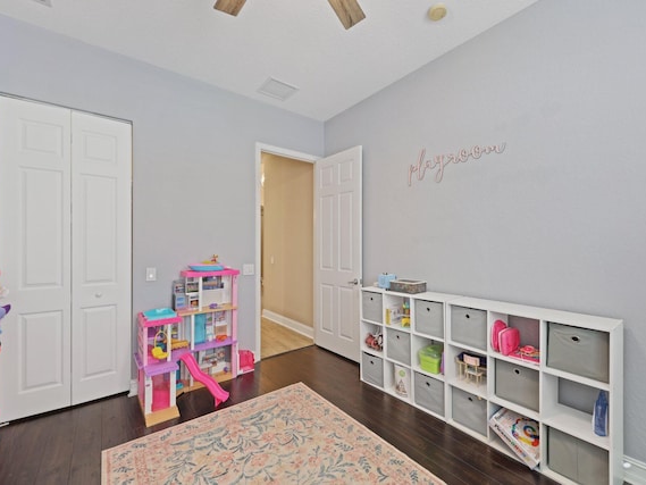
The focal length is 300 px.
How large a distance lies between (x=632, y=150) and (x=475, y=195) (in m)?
0.91

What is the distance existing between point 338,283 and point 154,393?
201 centimetres

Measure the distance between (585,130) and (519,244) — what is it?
2.62 feet

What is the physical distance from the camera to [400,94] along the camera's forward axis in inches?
116

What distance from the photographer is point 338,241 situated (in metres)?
3.53

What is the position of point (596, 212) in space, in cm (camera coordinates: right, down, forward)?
(164, -18, 172)

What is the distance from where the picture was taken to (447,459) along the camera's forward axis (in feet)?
5.96

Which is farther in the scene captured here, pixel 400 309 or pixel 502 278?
pixel 400 309

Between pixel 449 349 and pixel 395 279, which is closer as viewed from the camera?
pixel 449 349

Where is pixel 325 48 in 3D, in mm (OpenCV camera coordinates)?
(26, -1627, 2508)

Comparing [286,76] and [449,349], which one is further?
[286,76]

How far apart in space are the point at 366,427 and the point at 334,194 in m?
2.39

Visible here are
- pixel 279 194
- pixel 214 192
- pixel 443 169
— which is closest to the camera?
pixel 443 169

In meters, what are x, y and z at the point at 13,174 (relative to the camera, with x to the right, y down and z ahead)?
(-2.26, -0.50, 2.30)

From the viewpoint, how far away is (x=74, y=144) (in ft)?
8.22

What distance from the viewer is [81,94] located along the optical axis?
99.8 inches

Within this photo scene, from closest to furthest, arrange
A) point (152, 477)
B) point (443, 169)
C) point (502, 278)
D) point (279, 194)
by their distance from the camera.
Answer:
point (152, 477), point (502, 278), point (443, 169), point (279, 194)

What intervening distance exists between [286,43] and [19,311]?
2906mm

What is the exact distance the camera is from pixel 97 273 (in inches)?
103

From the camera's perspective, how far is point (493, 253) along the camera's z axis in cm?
223

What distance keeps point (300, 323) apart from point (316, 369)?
4.43 feet

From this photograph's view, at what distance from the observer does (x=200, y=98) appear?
10.1 ft

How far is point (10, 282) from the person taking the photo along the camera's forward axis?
7.56 feet
